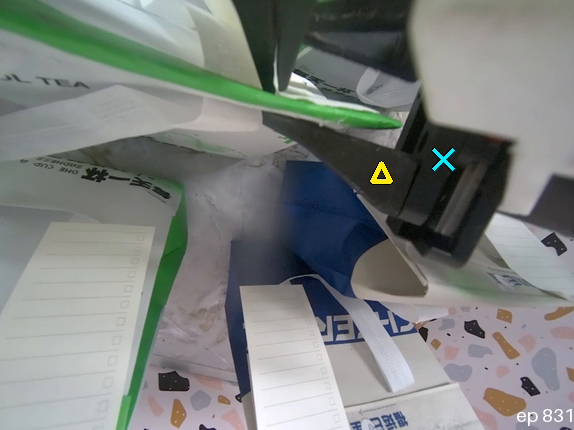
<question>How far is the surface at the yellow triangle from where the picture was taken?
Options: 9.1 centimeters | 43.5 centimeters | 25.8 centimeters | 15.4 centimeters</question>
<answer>9.1 centimeters</answer>
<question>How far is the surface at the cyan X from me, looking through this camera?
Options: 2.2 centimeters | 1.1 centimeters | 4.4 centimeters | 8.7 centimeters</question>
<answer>8.7 centimeters</answer>
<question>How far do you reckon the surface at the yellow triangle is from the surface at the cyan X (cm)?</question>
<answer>2.0 centimeters</answer>
